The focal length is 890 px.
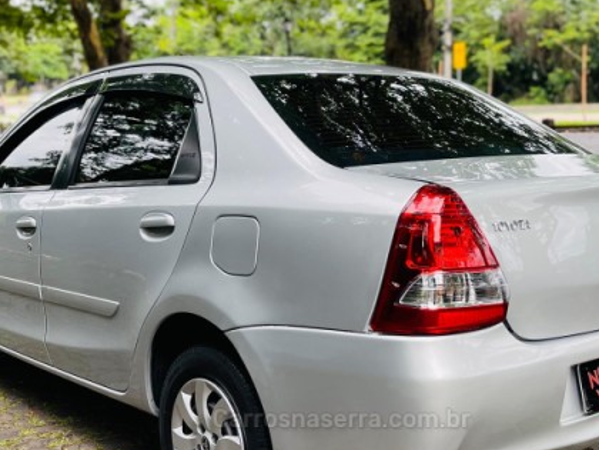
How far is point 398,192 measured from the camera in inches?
99.0

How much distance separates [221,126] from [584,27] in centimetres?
4821

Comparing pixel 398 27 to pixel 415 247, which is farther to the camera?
pixel 398 27

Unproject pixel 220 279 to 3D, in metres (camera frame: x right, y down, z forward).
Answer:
(-0.25, 0.17, 2.85)

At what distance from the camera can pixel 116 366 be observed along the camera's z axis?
347cm

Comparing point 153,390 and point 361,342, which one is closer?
point 361,342

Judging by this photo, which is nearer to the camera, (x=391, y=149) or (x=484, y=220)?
(x=484, y=220)

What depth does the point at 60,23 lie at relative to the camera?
66.8ft

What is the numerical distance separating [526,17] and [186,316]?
51.0 metres

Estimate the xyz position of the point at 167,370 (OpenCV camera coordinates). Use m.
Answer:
(-0.48, 0.53, 3.23)

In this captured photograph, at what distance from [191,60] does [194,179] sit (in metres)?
0.59

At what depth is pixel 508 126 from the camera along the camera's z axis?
3.48 meters

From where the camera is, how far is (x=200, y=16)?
20.7 m

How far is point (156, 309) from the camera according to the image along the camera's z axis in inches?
123

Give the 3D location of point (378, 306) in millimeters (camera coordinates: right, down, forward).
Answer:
(222, 227, 2467)

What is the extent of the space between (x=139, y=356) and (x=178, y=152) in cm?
77

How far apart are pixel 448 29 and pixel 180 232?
1106 inches

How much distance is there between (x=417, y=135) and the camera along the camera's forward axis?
313 centimetres

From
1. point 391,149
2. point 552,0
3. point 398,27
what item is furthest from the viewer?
point 552,0

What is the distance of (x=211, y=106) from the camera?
3.18 meters

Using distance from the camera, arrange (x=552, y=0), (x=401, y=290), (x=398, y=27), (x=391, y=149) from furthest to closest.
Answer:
(x=552, y=0) > (x=398, y=27) > (x=391, y=149) > (x=401, y=290)

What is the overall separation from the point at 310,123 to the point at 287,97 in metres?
0.20

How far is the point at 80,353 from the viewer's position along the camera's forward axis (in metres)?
3.69
